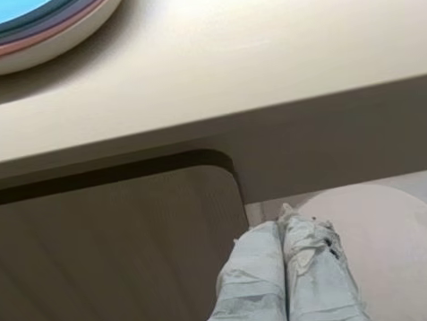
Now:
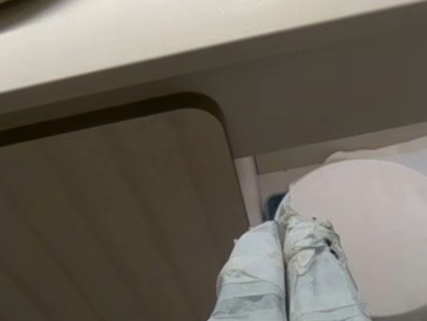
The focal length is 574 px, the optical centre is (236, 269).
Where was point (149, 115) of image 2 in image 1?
[170, 171]
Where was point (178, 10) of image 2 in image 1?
[197, 78]
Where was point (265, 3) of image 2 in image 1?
[275, 74]
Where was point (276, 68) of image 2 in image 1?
[284, 131]
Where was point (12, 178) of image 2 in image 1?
[44, 225]
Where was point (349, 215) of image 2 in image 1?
[349, 239]
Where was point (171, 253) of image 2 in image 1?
[186, 286]
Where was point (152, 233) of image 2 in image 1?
[169, 269]
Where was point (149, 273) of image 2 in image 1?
[164, 303]
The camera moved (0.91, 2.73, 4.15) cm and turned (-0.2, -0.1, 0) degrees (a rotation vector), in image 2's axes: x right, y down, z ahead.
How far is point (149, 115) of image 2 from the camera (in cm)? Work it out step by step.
Same point in image 1: (170, 171)
Lens distortion: small
With the camera's turn undone = (170, 171) rotated by (0.2, 0.1, 0) degrees = (171, 169)
Disparity in y = 169 - 115 = 54 px
Pixels from centre = 169 - 269 = -100 px
Depth = (focal length * move down - pixels from centre * move ahead) / disparity = (574 * 2.73 - (-100) * 4.15) / 54 = (1567.02 - (-415)) / 54 = 1982.02 / 54 = 36.7 cm
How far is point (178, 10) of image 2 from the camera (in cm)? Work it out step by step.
Same point in image 1: (197, 78)
Lens distortion: small
With the camera's turn undone = (197, 78) rotated by (0.2, 0.1, 0) degrees = (198, 76)
Disparity in y = 76 - 10 = 66 px
Pixels from centre = 76 - 269 = -193 px
Depth = (focal length * move down - pixels from centre * move ahead) / disparity = (574 * 2.73 - (-193) * 4.15) / 66 = (1567.02 - (-800.95)) / 66 = 2367.97 / 66 = 35.9 cm
